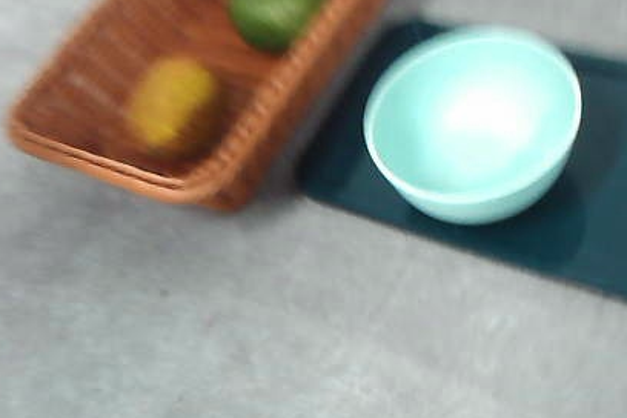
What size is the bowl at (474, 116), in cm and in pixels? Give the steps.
Actual size ≈ 12.2 cm
Opposite edges: (402, 194), (551, 45)
Apparent size = √((551 − 402)² + (194 − 45)²) = 211 px
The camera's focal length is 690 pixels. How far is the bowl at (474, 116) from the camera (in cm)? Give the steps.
Depth = focal length × actual size ÷ apparent size = 690 × 12.2 ÷ 211 = 39.9 cm
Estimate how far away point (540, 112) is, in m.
0.412
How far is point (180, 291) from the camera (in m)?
0.448
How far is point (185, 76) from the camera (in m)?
0.454
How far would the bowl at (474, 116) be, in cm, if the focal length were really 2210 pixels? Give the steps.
Depth = focal length × actual size ÷ apparent size = 2210 × 12.2 ÷ 211 = 127.8 cm
